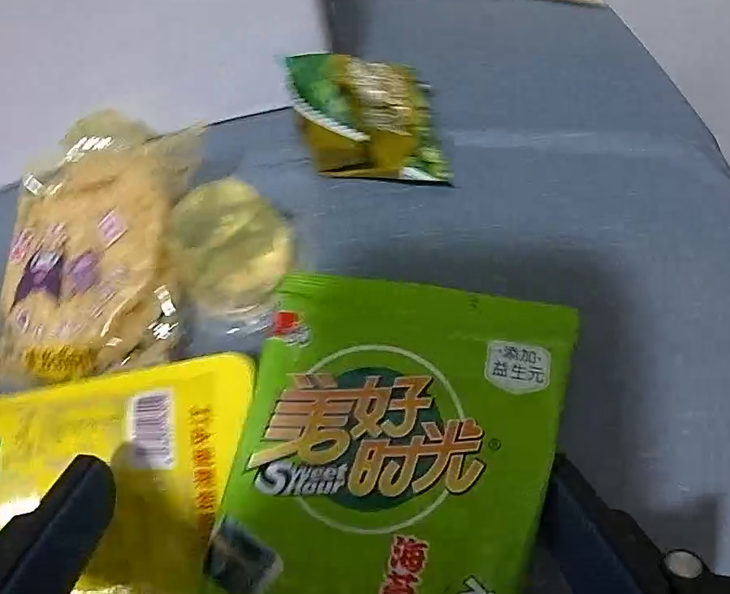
The distance from the camera to the flat green seaweed pouch @ [374, 527] comes out to 8.8 cm.
Measured point to point, the spot at pixel [591, 221] and the flat green seaweed pouch @ [374, 527] are 12.1 cm apart.
As far as I can tell, the spot at pixel [404, 136] is 14.9 cm from the camera.
The z-distance from the camera to the spot at pixel [239, 574] is 8.4 cm.
The camera sees the spot at pixel [394, 28] at a depth of 22.6 cm.
As far as I can tell, the spot at pixel [674, 422] is 11.7 cm from the camera.
The camera is separated from the spot at pixel [591, 221] by 15.4 cm.
In this image, the depth of the spot at pixel [262, 25] is roughly 15.1 cm.
